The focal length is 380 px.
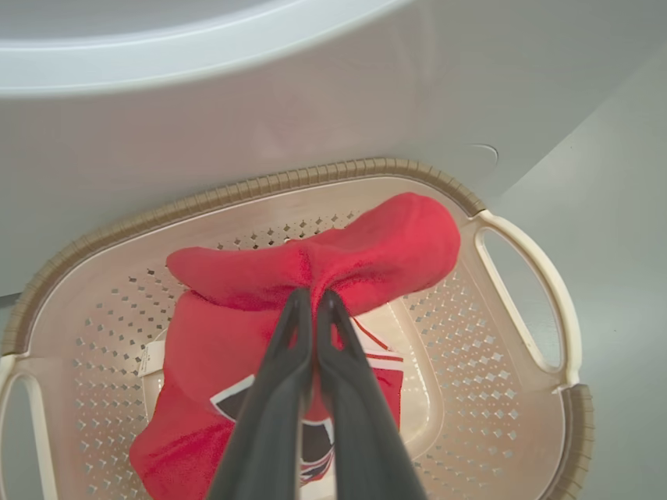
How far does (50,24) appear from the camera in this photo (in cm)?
11.6

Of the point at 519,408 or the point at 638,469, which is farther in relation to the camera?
the point at 638,469

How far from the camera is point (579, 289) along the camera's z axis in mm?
373

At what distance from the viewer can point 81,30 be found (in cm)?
12.0

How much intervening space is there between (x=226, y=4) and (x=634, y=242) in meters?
0.449

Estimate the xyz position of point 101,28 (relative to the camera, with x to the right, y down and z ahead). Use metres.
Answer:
(-0.080, -0.076, 0.122)

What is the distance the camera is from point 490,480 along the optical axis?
20.2 cm

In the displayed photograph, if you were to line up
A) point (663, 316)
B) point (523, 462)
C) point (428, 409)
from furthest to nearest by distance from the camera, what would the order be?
point (663, 316)
point (428, 409)
point (523, 462)

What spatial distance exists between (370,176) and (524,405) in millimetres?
142

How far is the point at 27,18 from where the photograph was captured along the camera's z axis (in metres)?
0.113

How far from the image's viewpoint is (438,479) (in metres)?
0.233

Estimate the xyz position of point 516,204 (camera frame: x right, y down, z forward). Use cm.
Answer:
(18.0, -4.5, 39.2)

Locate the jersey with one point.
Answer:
[381, 242]

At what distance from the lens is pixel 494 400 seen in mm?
211

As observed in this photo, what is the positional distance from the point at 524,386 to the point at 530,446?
27 mm

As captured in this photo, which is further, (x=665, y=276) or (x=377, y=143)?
(x=665, y=276)

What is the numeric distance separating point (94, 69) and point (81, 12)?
1.8 centimetres

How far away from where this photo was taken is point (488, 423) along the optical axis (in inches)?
8.44

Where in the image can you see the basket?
(524, 271)
